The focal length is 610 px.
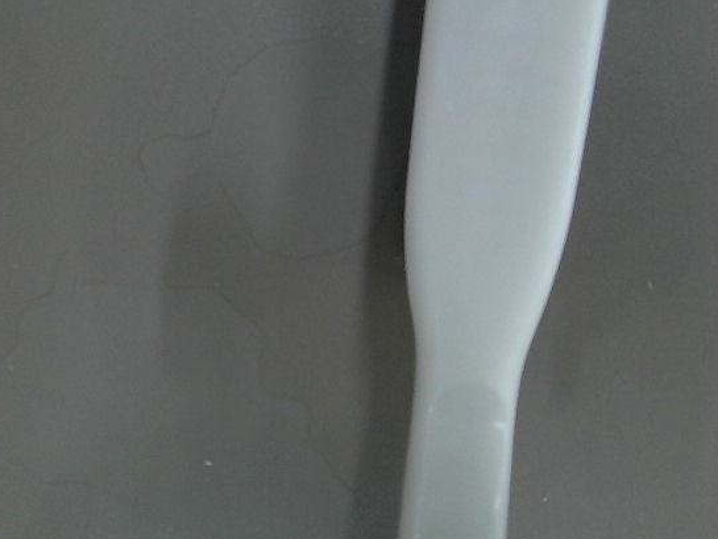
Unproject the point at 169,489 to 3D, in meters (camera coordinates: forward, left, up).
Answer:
(0.208, 0.064, -0.074)

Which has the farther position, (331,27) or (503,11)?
(331,27)

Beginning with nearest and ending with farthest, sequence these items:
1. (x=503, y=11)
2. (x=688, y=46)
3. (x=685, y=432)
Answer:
(x=503, y=11)
(x=688, y=46)
(x=685, y=432)

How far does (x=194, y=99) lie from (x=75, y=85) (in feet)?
0.12

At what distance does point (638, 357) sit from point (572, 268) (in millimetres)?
37

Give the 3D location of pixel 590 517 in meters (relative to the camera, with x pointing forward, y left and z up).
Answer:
(0.207, -0.078, -0.083)

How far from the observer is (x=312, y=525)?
0.21m

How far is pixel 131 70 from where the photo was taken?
0.604 feet

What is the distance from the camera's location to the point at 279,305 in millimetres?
196

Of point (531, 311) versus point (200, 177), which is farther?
point (200, 177)

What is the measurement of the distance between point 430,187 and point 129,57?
107 millimetres

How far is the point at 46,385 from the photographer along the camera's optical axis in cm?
20.2

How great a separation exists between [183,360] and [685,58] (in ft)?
0.60

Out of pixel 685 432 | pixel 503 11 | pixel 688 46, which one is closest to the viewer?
pixel 503 11

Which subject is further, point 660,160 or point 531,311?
point 660,160

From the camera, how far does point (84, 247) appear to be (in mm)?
194

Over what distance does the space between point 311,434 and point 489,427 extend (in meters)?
0.08

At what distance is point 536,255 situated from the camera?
0.14 m

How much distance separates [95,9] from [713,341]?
0.22 meters

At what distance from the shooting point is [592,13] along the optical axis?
134 mm

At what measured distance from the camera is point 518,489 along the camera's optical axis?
20.6 centimetres

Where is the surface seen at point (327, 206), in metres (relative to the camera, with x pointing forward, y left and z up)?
(0.190, 0.010, 0.020)

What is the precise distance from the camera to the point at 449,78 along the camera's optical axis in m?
0.14
